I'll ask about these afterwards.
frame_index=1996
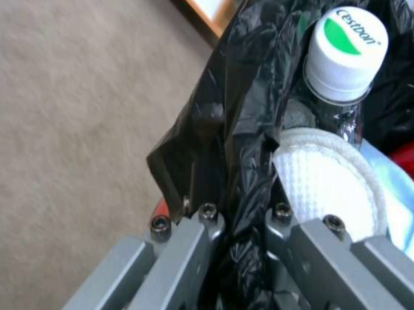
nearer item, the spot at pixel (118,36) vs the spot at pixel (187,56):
spot at pixel (118,36)
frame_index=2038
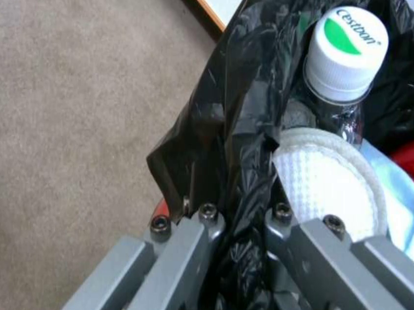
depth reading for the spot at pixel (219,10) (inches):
37.1
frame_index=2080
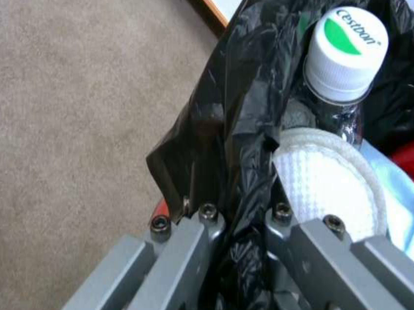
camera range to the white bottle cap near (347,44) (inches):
4.2
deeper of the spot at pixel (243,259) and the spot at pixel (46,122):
spot at pixel (46,122)
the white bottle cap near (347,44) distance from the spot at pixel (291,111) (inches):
1.3
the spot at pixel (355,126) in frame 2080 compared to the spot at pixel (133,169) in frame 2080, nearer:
spot at pixel (355,126) in frame 2080
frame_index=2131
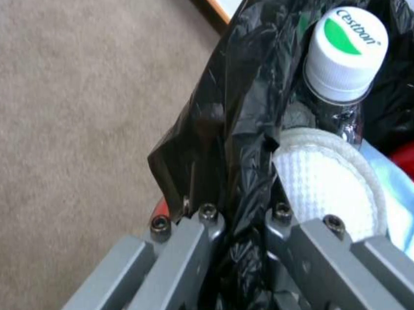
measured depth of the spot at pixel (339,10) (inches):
4.3
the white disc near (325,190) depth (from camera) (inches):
4.5
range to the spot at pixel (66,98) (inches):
23.5
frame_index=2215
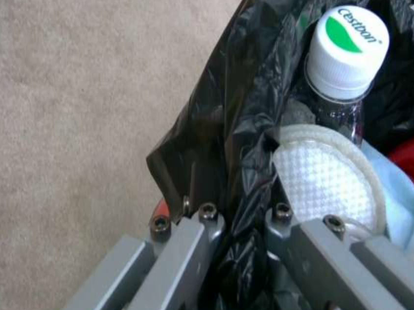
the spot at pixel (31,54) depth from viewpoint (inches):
17.6
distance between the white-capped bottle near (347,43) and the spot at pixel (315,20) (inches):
0.7
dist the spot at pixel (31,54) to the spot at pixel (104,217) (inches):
10.6
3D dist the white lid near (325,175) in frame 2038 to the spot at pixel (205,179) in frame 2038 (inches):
2.5
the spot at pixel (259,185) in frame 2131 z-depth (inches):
3.7
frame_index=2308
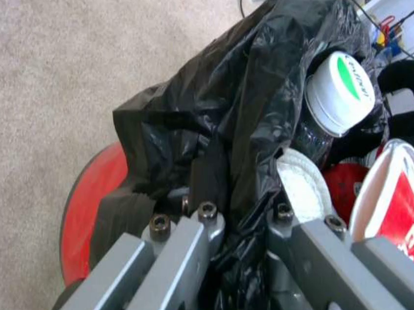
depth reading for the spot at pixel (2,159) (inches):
15.5
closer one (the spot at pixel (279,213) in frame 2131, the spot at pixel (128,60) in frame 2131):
spot at pixel (279,213) in frame 2131
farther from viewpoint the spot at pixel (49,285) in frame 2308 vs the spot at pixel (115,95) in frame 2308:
spot at pixel (115,95) in frame 2308
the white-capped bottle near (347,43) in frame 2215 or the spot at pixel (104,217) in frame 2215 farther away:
spot at pixel (104,217) in frame 2215
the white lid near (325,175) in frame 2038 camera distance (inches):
4.8
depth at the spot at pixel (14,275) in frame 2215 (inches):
13.9
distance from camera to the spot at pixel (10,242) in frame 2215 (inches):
14.2
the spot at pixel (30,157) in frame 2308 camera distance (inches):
16.5
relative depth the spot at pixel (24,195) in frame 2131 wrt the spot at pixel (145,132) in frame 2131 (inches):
-8.7
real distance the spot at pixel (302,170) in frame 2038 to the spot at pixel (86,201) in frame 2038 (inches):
21.5
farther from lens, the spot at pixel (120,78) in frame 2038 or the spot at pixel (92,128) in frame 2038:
spot at pixel (120,78) in frame 2038
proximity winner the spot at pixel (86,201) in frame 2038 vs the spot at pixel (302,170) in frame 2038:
spot at pixel (302,170) in frame 2038
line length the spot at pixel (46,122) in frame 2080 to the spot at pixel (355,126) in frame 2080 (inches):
24.5
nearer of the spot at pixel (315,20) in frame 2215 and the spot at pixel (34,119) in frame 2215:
spot at pixel (315,20) in frame 2215
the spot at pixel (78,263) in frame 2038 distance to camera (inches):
19.5
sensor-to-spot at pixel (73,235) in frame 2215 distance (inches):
16.2
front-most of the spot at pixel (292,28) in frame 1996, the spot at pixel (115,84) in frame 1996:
spot at pixel (292,28) in frame 1996
